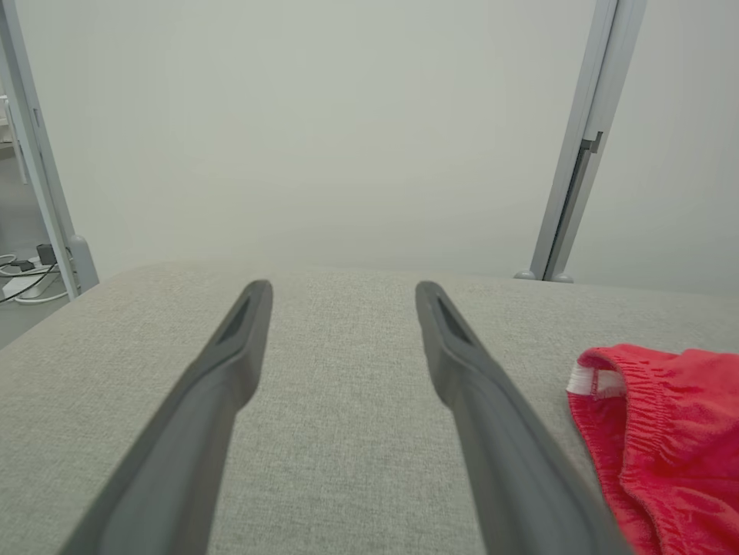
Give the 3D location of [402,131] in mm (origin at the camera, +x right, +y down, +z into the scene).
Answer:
(58, -257, 655)

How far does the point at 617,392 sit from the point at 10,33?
109.4 cm

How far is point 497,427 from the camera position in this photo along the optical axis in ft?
0.219

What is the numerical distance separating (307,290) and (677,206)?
67.6 centimetres

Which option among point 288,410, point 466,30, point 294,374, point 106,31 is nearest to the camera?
point 288,410

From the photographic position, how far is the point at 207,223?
78.4cm

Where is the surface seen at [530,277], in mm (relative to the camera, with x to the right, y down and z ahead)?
(317, 0, 758)

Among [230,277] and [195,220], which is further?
[195,220]

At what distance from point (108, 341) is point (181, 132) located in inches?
20.70

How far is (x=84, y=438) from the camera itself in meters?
0.227

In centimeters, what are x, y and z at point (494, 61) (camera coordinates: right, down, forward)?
(19.9, -34.5, 59.1)

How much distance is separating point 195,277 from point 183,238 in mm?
432

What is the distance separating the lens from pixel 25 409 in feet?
0.813

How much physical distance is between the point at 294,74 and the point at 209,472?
2.273 ft

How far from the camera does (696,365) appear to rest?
0.690 feet

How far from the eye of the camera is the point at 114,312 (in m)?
0.363

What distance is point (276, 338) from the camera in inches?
12.67

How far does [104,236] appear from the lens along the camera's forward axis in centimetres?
83.4

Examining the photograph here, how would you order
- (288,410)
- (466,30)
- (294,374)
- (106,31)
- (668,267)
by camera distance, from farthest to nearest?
(668,267), (106,31), (466,30), (294,374), (288,410)

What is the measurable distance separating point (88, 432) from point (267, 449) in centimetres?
11.9

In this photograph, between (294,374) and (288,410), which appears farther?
(294,374)

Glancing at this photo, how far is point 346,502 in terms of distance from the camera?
0.202m
